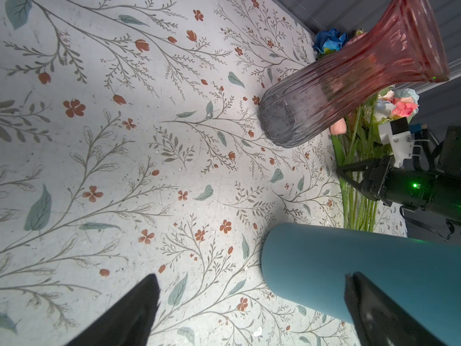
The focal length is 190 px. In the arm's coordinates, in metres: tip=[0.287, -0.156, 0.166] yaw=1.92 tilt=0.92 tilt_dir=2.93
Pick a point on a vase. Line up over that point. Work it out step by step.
Vase: at (400, 53)
Where the gripper would land: (171, 256)
Error right in the image ≈ 0.134 m
Error up in the image ≈ 0.169 m
Image right, in the arm's axes = (cos(yaw), sin(yaw)) = (cos(1.92), sin(1.92)) = (-0.342, 0.940)
Image up, in the arm's axes = (-sin(yaw), cos(yaw)) = (-0.940, -0.342)
Move = error right × image right + error up × image up = 0.134 × (-0.342, 0.940) + 0.169 × (-0.940, -0.342) = (-0.205, 0.068) m
Goal = tip + move = (0.287, -0.156) + (-0.205, 0.068) = (0.082, -0.088) m
Length of the move = √((-0.205)² + 0.068²) = 0.216 m
Lined up already (within 0.02 m)? 0.216 ≥ 0.02, so no
